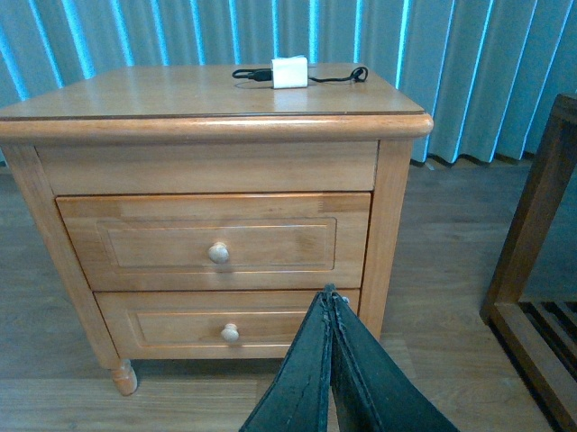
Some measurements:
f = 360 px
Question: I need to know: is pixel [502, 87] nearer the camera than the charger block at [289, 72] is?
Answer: nope

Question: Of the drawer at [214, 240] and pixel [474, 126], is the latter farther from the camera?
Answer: yep

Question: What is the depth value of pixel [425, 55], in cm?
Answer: ~130.9 centimetres

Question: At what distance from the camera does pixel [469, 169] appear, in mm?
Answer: ~1485 millimetres

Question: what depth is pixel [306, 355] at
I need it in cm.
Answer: ~7.4 centimetres

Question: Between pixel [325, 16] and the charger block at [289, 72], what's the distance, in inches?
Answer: ~35.7 inches

